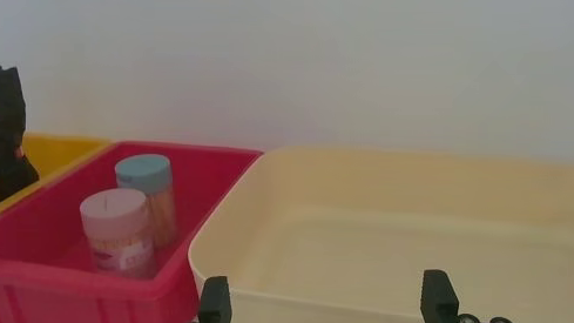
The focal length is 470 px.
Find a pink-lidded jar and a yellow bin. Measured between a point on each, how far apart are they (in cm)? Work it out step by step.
Pink-lidded jar: at (117, 227), depth ≈ 35.0 cm
Yellow bin: at (54, 154), depth ≈ 54.2 cm
Offset across the image ≈ 16.7 cm
Depth offset = 54.2 - 35.0 = 19.2 cm
Total distance = √(offset across the image² + depth offset²) = √(16.7² + 19.2²) = 25.4 cm
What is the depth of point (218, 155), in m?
0.500
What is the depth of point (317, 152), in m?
0.496
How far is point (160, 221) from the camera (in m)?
0.439
